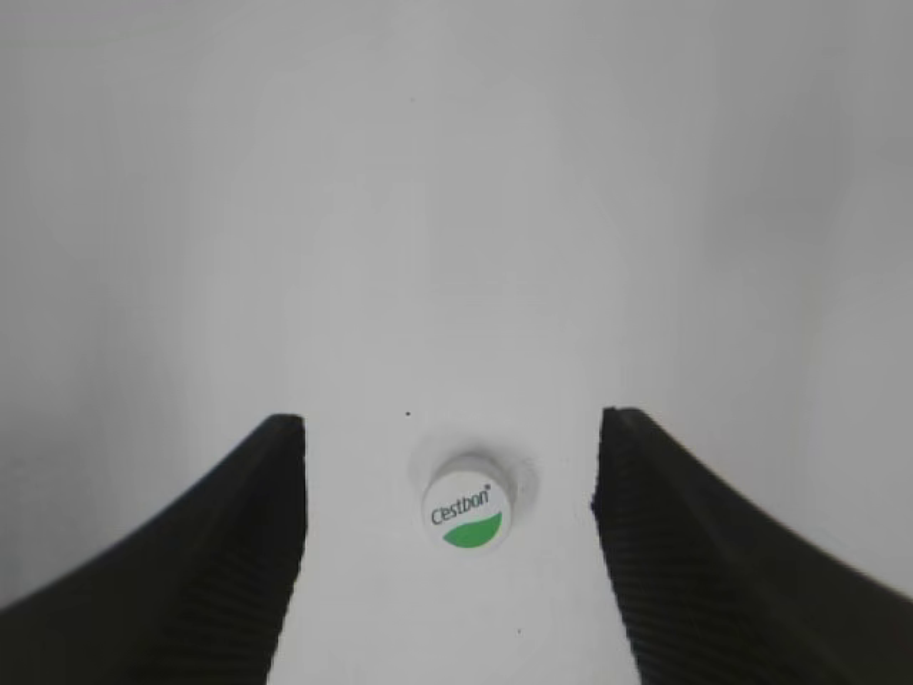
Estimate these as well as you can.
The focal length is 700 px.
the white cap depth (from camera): 235 mm
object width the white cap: 30 mm
